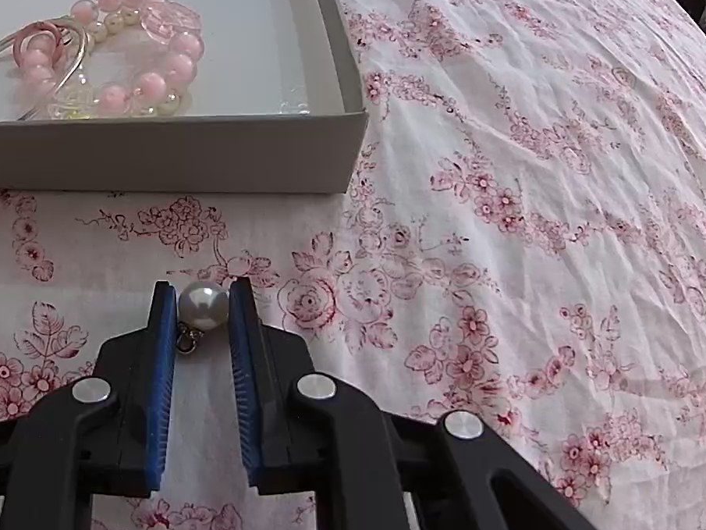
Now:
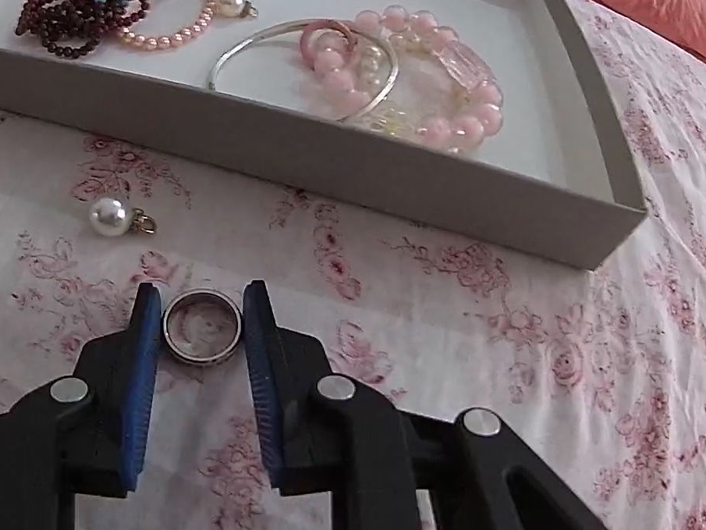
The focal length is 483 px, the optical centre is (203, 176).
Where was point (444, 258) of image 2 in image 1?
[143, 221]
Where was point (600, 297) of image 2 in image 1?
[360, 220]
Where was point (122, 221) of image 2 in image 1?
out of view
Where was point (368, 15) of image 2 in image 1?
[82, 4]
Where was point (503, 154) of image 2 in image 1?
[233, 98]
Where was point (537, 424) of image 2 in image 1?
hidden
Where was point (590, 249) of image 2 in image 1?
[326, 170]
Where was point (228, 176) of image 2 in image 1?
out of view
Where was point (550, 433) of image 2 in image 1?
hidden
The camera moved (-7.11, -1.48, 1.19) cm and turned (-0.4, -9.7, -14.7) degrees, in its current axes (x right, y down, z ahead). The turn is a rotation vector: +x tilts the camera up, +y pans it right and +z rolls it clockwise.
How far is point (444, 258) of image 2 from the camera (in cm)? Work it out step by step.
Same point in image 1: (143, 221)
Lens distortion: too large to triangulate
Estimated depth ≈ 13.5 cm
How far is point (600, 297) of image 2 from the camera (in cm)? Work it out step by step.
Same point in image 1: (360, 220)
Lens distortion: too large to triangulate
Estimated depth ≈ 12.1 cm
